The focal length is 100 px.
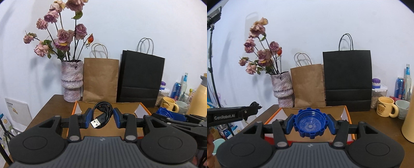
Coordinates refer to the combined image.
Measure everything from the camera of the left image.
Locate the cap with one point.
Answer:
[166, 112]

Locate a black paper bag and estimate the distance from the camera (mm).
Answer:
(140, 77), 514 mm

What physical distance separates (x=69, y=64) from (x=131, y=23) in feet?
1.499

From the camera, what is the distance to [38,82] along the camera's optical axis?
0.624 meters

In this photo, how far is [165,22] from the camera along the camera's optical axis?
1.590 feet

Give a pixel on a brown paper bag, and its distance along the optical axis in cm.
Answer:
[101,78], 55.8 cm

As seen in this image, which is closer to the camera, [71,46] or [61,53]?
[61,53]

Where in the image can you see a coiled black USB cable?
(102,115)

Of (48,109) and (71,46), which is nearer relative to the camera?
(48,109)

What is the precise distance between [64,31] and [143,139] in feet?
1.390

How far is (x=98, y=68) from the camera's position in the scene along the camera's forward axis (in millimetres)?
547

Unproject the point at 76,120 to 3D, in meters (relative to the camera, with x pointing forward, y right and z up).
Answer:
(0.084, -0.025, -0.033)

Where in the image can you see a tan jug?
[199, 98]

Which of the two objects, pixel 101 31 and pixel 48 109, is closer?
pixel 48 109

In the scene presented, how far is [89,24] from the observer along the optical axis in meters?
0.503

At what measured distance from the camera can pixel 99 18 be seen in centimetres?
48.9

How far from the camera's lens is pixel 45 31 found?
19.56 inches

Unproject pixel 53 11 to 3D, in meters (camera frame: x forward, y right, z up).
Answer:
(0.267, -0.203, 0.307)

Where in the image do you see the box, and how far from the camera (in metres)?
(74, 108), 0.378 metres

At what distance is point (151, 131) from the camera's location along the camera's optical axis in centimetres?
6.3

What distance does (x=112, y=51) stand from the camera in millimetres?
568

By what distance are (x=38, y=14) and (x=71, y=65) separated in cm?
52.6

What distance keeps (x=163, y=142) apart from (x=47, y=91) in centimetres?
76.2
